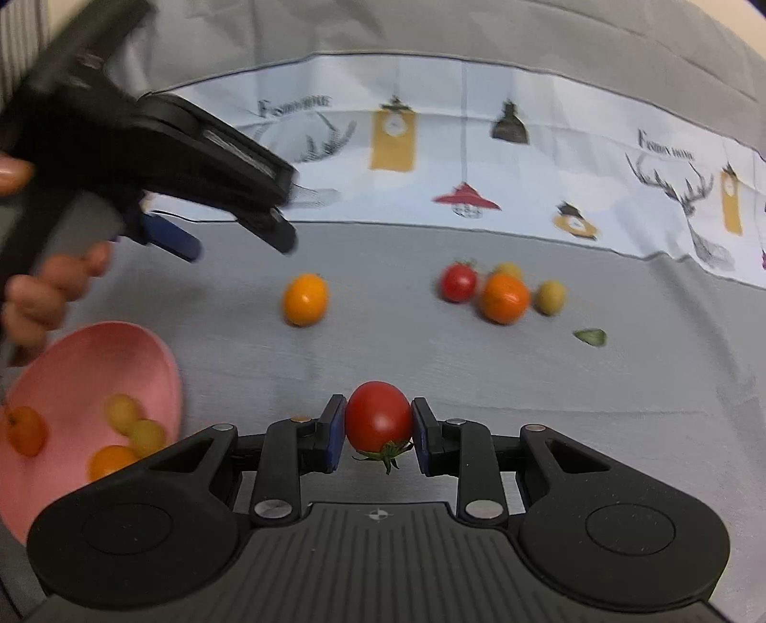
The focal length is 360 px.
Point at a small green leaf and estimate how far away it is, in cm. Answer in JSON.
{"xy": [591, 336], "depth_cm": 27.0}
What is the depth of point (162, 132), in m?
0.105
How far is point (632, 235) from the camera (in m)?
0.369
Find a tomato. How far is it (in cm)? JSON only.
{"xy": [458, 280], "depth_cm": 29.2}
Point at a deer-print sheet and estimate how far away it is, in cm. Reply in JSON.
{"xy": [384, 137], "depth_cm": 46.4}
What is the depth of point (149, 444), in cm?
18.2
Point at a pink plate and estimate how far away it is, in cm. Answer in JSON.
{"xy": [105, 360], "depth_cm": 23.9}
